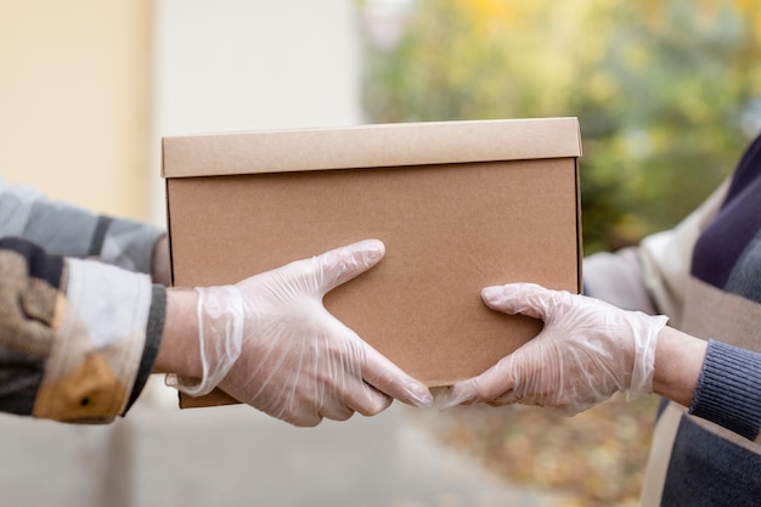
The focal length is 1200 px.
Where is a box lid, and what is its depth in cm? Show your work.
Pixel: (370, 146)
Edge pixels: (165, 157), (578, 135)
Apparent size = √((578 − 165)² + (157 − 135)²) = 414 px
True size ≈ 32.1 cm
Distance = focal length × true size / apparent size = 1200 × 32.1 / 414 = 93.0 cm
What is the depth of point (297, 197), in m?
0.946
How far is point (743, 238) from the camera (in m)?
1.050
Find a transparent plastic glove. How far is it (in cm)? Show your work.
Pixel: (297, 344)
Edge pixels: (199, 320), (428, 390)
Apparent size = √((428 − 199)² + (390 − 320)²) = 239 px
True size ≈ 18.4 cm
Distance = focal length × true size / apparent size = 1200 × 18.4 / 239 = 92.4 cm
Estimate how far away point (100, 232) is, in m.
1.115
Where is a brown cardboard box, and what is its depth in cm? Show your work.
Pixel: (396, 202)
Edge pixels: (167, 198), (579, 242)
Apparent size = √((579 − 167)² + (242 − 198)²) = 414 px
True size ≈ 32.8 cm
Distance = focal length × true size / apparent size = 1200 × 32.8 / 414 = 95.1 cm
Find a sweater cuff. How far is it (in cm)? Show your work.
Pixel: (150, 342)
Edge pixels: (124, 415), (163, 286)
Apparent size = √((163 − 124)² + (415 − 286)²) = 135 px
True size ≈ 9.8 cm
Distance = focal length × true size / apparent size = 1200 × 9.8 / 135 = 87.1 cm
